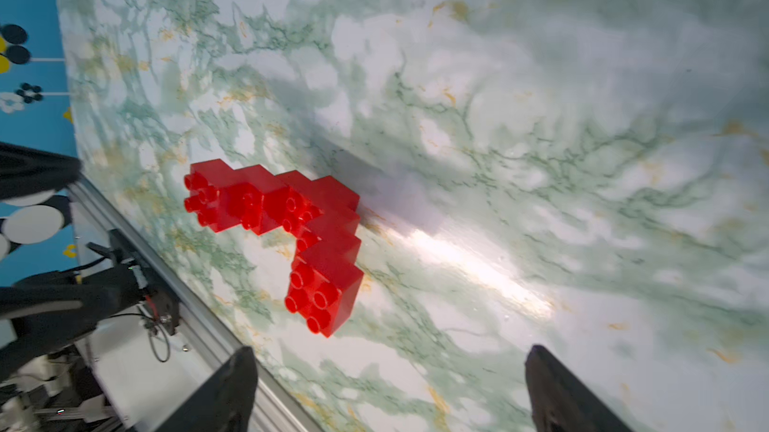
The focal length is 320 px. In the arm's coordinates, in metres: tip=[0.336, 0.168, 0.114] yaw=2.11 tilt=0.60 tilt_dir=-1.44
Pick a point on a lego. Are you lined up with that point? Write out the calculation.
Lego: pixel (249, 198)
Where the gripper would land if it went straight down: (484, 239)
Error right in the picture ≈ -0.130 m
Error up in the picture ≈ 0.016 m
Picture right, in the arm's axes = (cos(yaw), sin(yaw)) = (cos(2.11), sin(2.11)) = (-0.513, 0.858)
Picture up, in the arm's axes = (-sin(yaw), cos(yaw)) = (-0.858, -0.513)
Move = error right * picture right + error up * picture up = -0.130 * (-0.513, 0.858) + 0.016 * (-0.858, -0.513) = (0.053, -0.120) m
New position = tip + move = (0.336, 0.168) + (0.053, -0.120) = (0.389, 0.048) m
Distance to move = sqrt(0.053^2 + (-0.120)^2) = 0.131 m
Lined up (within 0.02 m)? 0.131 >= 0.02, so no
